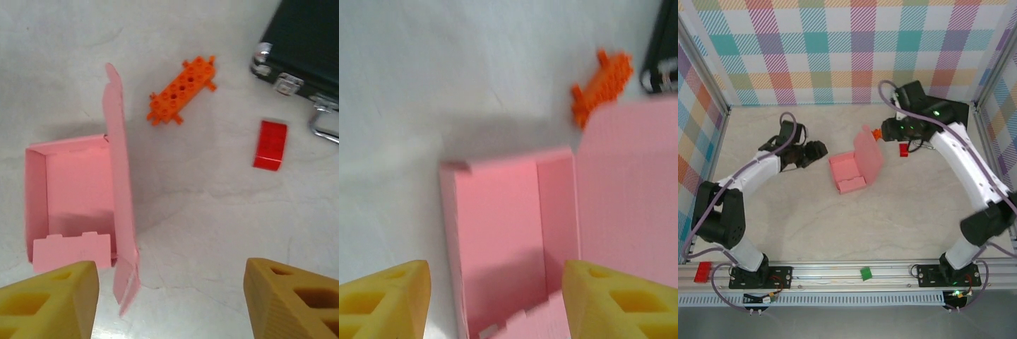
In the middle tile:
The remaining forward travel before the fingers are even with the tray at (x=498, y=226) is 12.7 cm.
